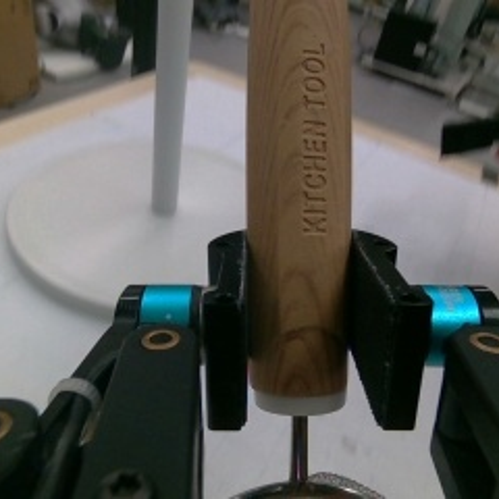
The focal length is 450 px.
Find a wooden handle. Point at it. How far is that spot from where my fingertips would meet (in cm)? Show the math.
Where the fingertips would meet: pixel (292, 279), depth ≈ 11.4 cm
Wooden handle: pixel (298, 53), depth ≈ 8.3 cm
Ahead = object depth - fingertip depth = 8.3 - 11.4 = -3.1 cm
Right of the fingertips ≈ -0.1 cm
Down from the fingertips ≈ -4.4 cm
Distance = √(ahead² + right² + down²) = √((-3.1)² + (-0.1)² + (-4.4)²) = 5.4 cm
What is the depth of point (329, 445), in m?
0.227
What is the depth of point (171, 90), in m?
0.273
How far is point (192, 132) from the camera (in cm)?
47.1
